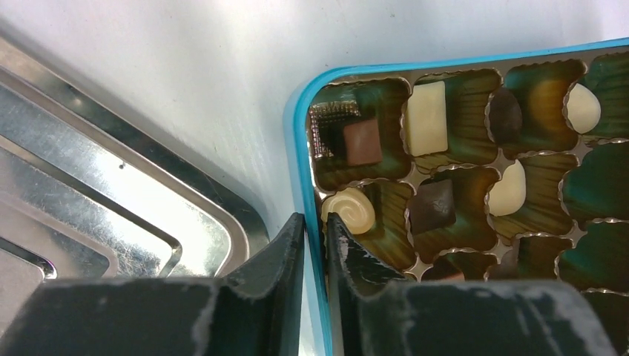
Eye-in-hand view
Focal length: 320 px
<question>How far away does the point at (x=364, y=274) sit from the point where this was shot? Answer in a sentence.</question>
<answer>The estimated depth of the point at (x=364, y=274) from the camera is 78 mm.</answer>
<question>what is distance of the point at (x=561, y=176) to the camera
Answer in a sentence.</question>
<answer>Measured from the camera, the point at (x=561, y=176) is 169 mm away.</answer>
<question>So how far is the point at (x=491, y=81) from the point at (x=561, y=176)? Answer in a sentence.</question>
<answer>A string stretched from the point at (x=491, y=81) to the point at (x=561, y=176) would measure 66 mm.</answer>
<question>How much distance separates the camera from the point at (x=27, y=182)? Answer in a sentence.</question>
<answer>The distance between the lens and the point at (x=27, y=182) is 151 mm.</answer>
<question>Compute the norm of the vector from the point at (x=572, y=194) to the point at (x=27, y=182). Answer in a sentence.</question>
<answer>In the real scene, the point at (x=572, y=194) and the point at (x=27, y=182) are separated by 275 mm, point to point.</answer>
<question>Where along the depth axis is the point at (x=147, y=154), counting from the camera? Answer in a sentence.</question>
<answer>The camera sees the point at (x=147, y=154) at a depth of 154 mm.</answer>
<question>How far does the camera sit from the point at (x=491, y=81)? Answer in a sentence.</question>
<answer>The point at (x=491, y=81) has a depth from the camera of 156 mm.</answer>
